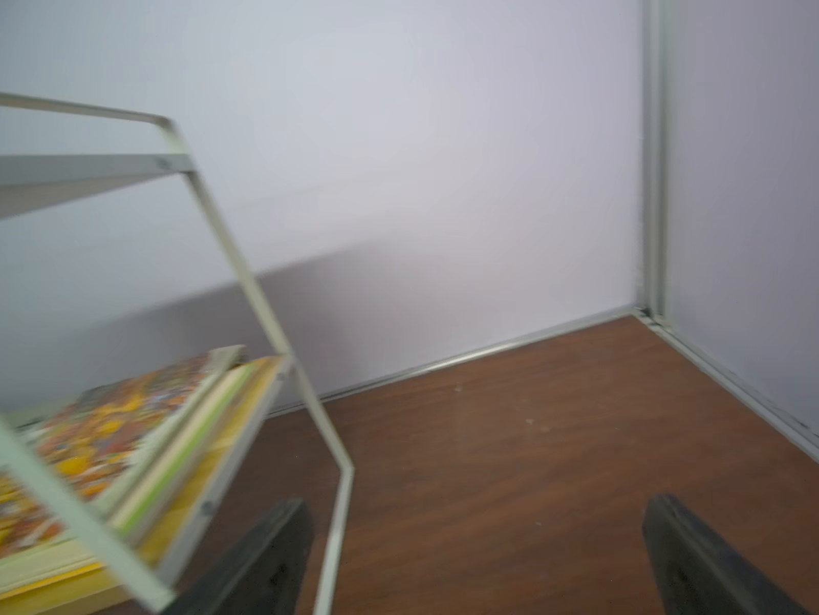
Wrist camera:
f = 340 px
Prompt: How far ahead of the fingertips is the white frame bar located at (56,494), measured along the gripper's pointing direction? [inches] Answer in JSON.
Response: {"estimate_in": 1.2}

Prompt: Align with the white frame bar located at (56,494): left or right? Answer in JSON.
Response: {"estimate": "left"}

